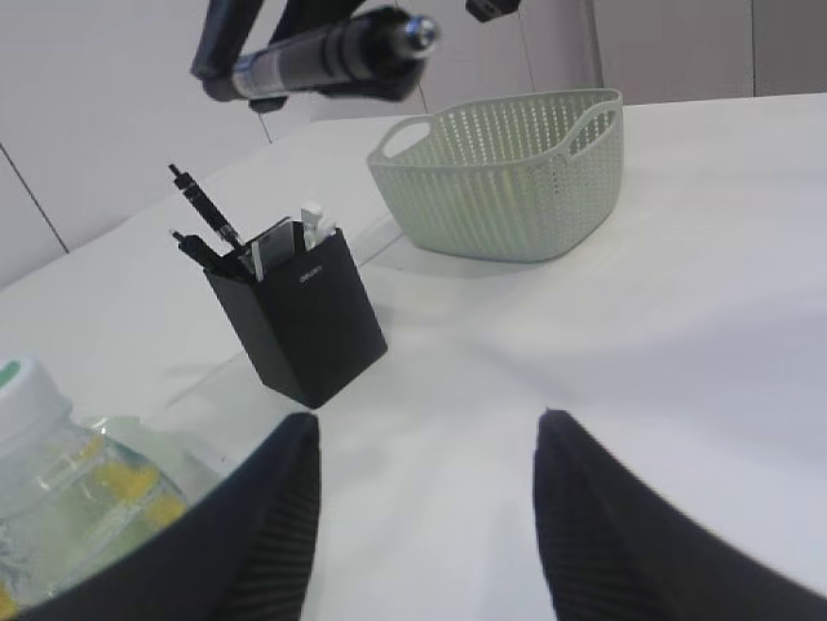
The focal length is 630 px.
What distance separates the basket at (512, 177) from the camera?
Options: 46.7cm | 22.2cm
46.7cm
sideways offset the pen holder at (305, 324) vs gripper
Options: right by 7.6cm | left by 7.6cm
left by 7.6cm
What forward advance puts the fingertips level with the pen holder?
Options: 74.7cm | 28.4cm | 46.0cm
28.4cm
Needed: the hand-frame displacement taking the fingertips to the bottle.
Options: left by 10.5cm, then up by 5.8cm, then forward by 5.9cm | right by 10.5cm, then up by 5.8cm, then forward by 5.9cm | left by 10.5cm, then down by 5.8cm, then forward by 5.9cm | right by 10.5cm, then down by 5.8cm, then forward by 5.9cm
left by 10.5cm, then down by 5.8cm, then forward by 5.9cm
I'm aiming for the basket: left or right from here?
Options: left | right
right
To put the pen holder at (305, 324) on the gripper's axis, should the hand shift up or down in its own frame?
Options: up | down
down
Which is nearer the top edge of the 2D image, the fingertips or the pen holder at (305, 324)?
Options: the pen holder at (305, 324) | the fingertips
the pen holder at (305, 324)
